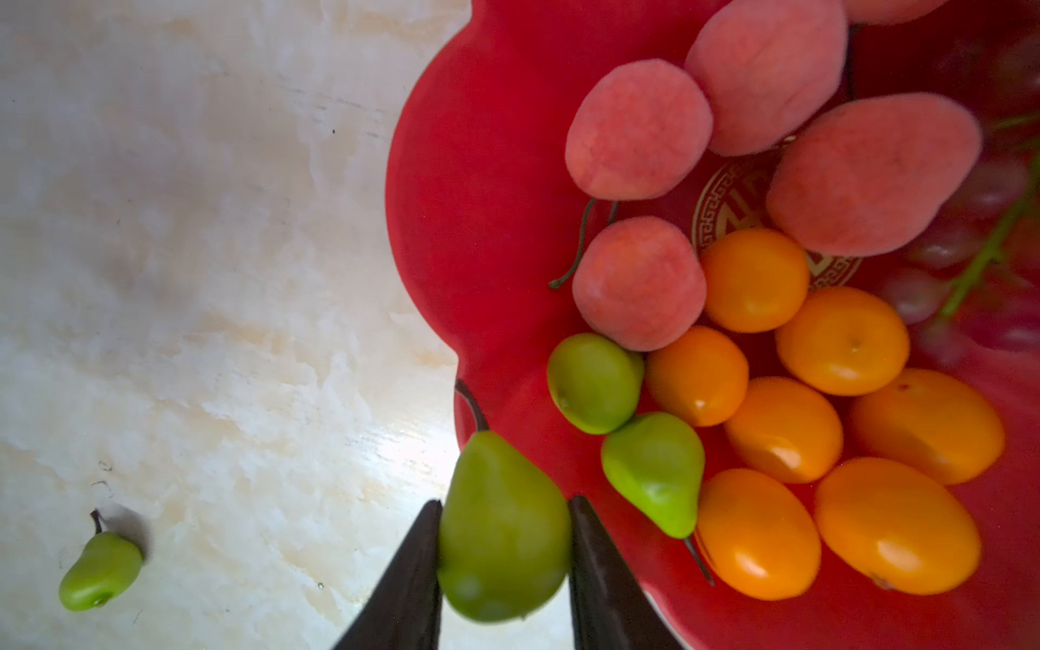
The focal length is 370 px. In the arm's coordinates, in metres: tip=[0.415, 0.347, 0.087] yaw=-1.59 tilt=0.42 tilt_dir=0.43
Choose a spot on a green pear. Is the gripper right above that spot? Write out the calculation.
Green pear: pixel (501, 562)
Spot straight below the gripper: (504, 518)
Gap right in the picture ≈ 0.003 m
Gap up in the picture ≈ 0.003 m
Picture right, in the arm's axes = (cos(yaw), sin(yaw)) = (cos(-1.59), sin(-1.59)) = (-0.019, -1.000)
Picture up, in the arm's axes = (-sin(yaw), cos(yaw)) = (1.000, -0.019)
Move = gap right · picture right + gap up · picture up = 0.003 · (-0.019, -1.000) + 0.003 · (1.000, -0.019) = (0.003, -0.003) m
Target = tip + move = (0.415, 0.347) + (0.003, -0.003) = (0.418, 0.344) m
Distance to move = √(0.003² + (-0.003)²) = 0.004 m
Lined up (within 0.02 m)? 0.004 < 0.02, so yes
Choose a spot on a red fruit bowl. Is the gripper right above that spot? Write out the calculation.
Red fruit bowl: pixel (439, 168)
Spot straight below the gripper: (504, 518)
Gap right in the picture ≈ -0.024 m
Gap up in the picture ≈ 0.089 m
Picture right, in the arm's axes = (cos(yaw), sin(yaw)) = (cos(-1.59), sin(-1.59)) = (-0.019, -1.000)
Picture up, in the arm's axes = (-sin(yaw), cos(yaw)) = (1.000, -0.019)
Move = gap right · picture right + gap up · picture up = -0.024 · (-0.019, -1.000) + 0.089 · (1.000, -0.019) = (0.089, 0.022) m
Target = tip + move = (0.415, 0.347) + (0.089, 0.022) = (0.504, 0.369) m
Distance to move = √(0.089² + 0.022²) = 0.092 m
Lined up (within 0.02 m)? 0.092 ≥ 0.02, so no
